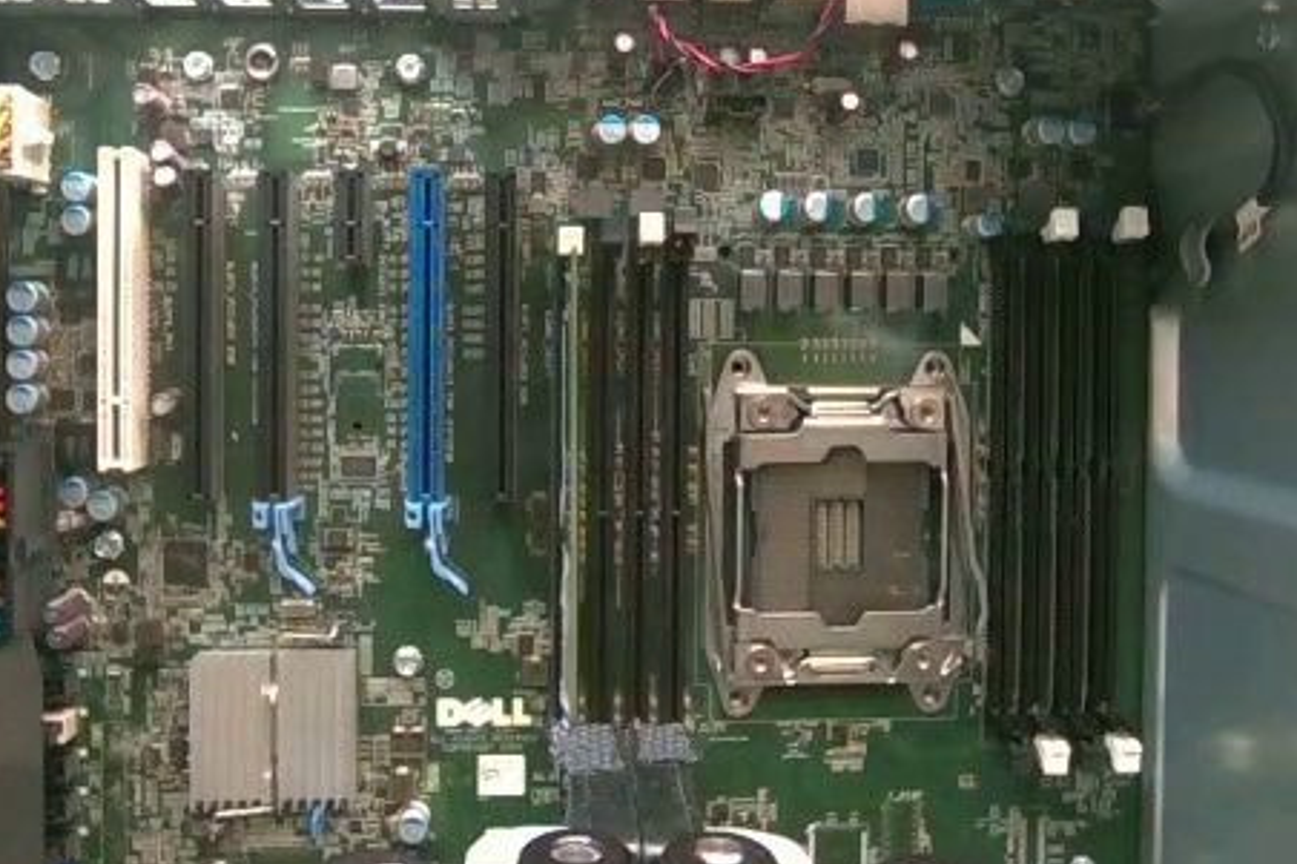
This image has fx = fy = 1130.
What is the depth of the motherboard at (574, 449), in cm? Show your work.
Physical span ≈ 30.9 cm
Opposite edges: (57, 459), (1139, 440)
Apparent span = √((1139 - 57)² + (459 - 440)²) = 1082 px
Depth = focal length · physical span / apparent span = 1130 · 30.9 / 1082 = 32.3 cm
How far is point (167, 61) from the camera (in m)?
0.315
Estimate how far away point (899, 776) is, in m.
0.327
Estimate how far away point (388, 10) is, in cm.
31.0
